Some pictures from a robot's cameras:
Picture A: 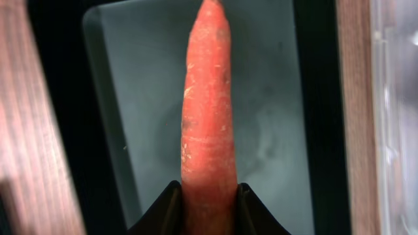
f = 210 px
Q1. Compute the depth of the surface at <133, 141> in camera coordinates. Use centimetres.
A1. Approximately 18.1 cm

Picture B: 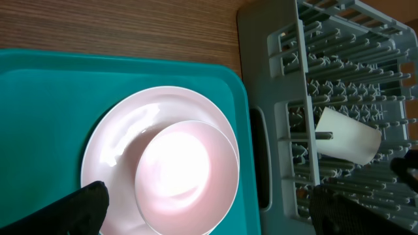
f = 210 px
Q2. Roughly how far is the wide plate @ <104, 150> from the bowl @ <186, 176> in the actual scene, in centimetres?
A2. Approximately 9.9 cm

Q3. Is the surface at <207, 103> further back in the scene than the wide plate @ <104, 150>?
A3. Yep

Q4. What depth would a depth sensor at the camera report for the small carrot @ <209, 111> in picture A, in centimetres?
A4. Approximately 8.7 cm

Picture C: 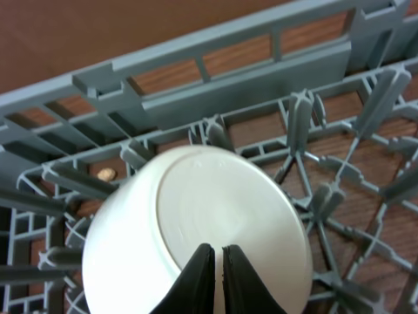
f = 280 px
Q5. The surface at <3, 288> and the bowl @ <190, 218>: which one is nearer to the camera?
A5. The bowl @ <190, 218>

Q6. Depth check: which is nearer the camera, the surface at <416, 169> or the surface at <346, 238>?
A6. The surface at <416, 169>

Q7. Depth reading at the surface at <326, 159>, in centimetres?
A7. Approximately 20.3 cm

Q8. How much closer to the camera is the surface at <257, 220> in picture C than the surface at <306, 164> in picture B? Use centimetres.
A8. 13.8 cm

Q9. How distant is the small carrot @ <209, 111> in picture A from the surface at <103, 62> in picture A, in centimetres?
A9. Approximately 13.0 cm

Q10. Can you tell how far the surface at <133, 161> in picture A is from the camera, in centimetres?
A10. Approximately 18.4 cm

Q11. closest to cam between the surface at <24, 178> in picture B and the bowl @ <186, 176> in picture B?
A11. The surface at <24, 178> in picture B

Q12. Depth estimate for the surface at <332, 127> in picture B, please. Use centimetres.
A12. Approximately 32.1 cm

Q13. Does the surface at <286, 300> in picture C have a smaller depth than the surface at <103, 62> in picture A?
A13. Yep

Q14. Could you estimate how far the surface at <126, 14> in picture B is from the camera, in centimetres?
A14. Approximately 25.0 cm

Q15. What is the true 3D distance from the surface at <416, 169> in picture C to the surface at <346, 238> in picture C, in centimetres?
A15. Approximately 7.5 cm

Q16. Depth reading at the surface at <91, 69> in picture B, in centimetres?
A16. Approximately 22.3 cm

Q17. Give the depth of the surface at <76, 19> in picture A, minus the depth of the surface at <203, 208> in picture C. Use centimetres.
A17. 4.5 cm

